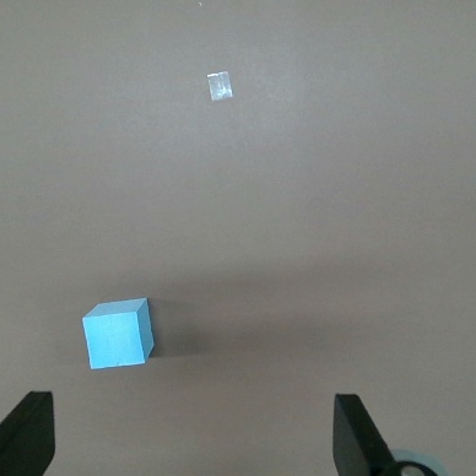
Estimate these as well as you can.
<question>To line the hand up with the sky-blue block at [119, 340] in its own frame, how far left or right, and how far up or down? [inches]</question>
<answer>4 in left, 4 in down</answer>
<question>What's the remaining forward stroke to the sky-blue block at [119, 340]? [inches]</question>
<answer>14 in</answer>
